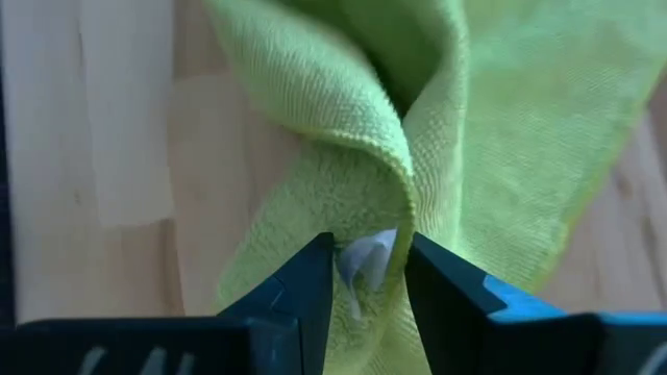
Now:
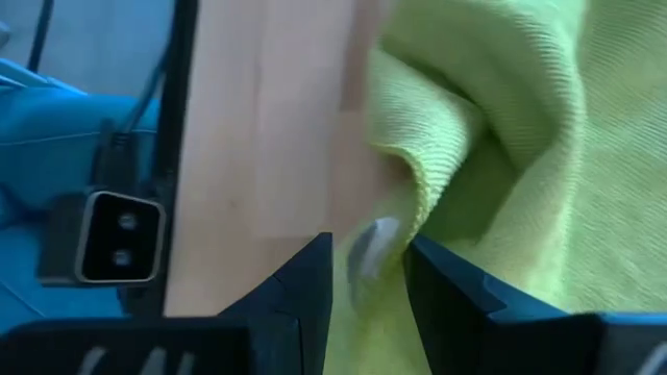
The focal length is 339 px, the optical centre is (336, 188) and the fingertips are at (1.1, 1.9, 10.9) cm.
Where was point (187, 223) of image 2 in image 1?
[27, 224]
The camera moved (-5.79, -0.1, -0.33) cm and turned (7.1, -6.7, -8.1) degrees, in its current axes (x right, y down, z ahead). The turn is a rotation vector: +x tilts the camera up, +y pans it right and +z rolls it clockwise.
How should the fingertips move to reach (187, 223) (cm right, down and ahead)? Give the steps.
Same point in image 1: (27, 224)
Lens distortion: small
With the camera's turn undone = (27, 224) rotated by (-7.1, 6.7, 8.1) degrees = (85, 224)
Disparity in x = 85 - 187 = -102 px
Pixels from centre = 85 - 336 = -251 px
Depth = (focal length × move right - pixels from centre × move ahead) / disparity = (339 × (-5.79) - (-251) × (-0.33)) / (-102) = (-1962.81 - 82.83) / (-102) = -2045.64 / (-102) = 20.1 cm
Right of the camera = (x - centre x) × depth / focal length = (187 - 336) × 20.1 / 339 = -8.8 cm
Down from the camera = (y - centre y) × depth / focal length = (223 - 188) × 20.1 / 339 = 2.1 cm
Offset = (right, down, depth) - fingertips = (-8.8, 2.1, 20.1) - (1.1, 1.9, 10.9) = (-9.9, 0.2, 9.2) cm
Between the fingers? no
